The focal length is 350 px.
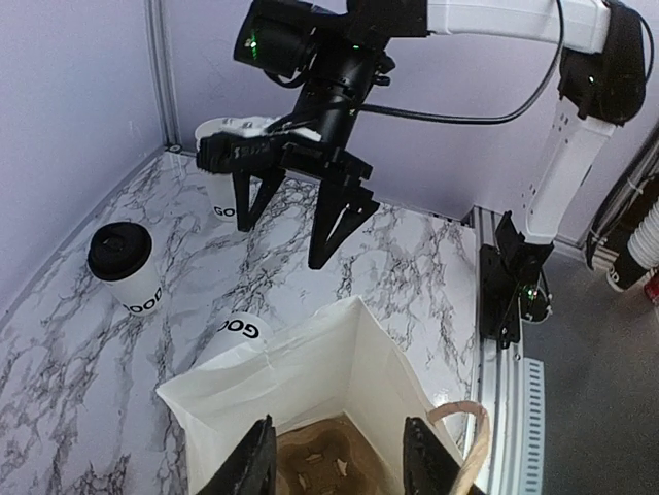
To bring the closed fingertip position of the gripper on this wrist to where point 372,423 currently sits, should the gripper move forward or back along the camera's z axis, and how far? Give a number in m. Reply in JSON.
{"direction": "forward", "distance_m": 0.213}

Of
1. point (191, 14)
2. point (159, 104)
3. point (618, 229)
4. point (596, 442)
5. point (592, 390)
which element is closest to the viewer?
point (596, 442)

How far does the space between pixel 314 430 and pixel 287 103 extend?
1.902 ft

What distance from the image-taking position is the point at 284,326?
0.463 meters

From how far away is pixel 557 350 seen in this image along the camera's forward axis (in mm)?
479

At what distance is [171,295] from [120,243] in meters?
0.125

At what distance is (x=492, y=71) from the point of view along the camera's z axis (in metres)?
0.497

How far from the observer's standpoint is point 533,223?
405 millimetres

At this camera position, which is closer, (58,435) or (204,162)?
(204,162)

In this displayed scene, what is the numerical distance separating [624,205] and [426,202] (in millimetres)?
436

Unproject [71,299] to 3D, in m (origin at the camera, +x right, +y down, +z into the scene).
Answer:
(-0.416, 0.071, 0.436)

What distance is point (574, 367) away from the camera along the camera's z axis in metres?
0.459

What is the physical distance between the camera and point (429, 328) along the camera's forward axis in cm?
48.5

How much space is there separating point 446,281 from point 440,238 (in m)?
0.096

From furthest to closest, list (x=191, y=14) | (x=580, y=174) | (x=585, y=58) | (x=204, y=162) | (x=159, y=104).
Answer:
(x=159, y=104)
(x=191, y=14)
(x=580, y=174)
(x=585, y=58)
(x=204, y=162)

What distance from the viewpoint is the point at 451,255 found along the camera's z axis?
1.925 ft

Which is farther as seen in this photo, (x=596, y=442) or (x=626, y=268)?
(x=626, y=268)

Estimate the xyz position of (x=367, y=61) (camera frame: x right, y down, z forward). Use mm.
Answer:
(27, -167, 270)

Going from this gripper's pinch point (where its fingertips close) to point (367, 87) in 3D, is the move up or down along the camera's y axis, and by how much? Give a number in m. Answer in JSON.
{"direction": "up", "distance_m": 0.202}

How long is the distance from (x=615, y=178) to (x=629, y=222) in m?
0.104

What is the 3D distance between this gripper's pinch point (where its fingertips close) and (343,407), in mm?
277

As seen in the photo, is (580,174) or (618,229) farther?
(618,229)

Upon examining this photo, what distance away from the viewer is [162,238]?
0.540 metres

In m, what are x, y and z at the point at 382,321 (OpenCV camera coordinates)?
(0.066, 0.095, 0.485)

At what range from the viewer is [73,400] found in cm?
34.0

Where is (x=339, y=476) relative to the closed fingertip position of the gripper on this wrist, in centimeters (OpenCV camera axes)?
(0.3, 19.0, 23.5)

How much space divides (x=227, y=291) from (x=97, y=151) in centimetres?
40.6
